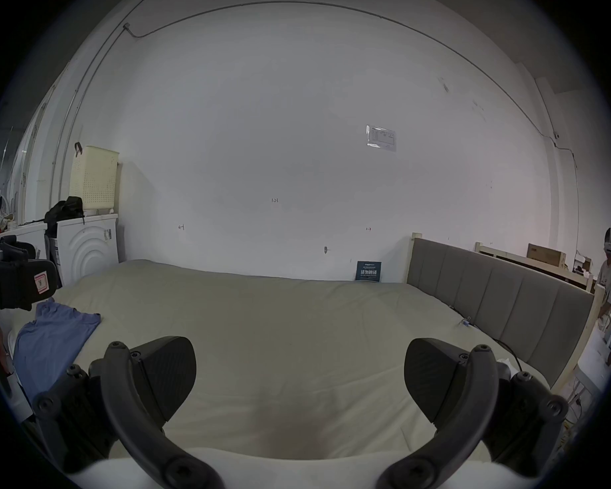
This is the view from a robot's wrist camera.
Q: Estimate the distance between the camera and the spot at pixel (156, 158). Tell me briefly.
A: Maybe 99.3cm.
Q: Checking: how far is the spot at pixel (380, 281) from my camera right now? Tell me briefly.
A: Approximately 123.4cm.
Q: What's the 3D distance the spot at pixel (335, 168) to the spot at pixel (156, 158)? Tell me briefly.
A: Close to 127.1cm.
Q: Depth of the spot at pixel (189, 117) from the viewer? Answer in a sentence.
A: The depth is 96.3cm.
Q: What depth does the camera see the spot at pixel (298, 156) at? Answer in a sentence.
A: It's 108.1cm away.
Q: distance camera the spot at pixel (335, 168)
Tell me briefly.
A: Approximately 110.7cm.
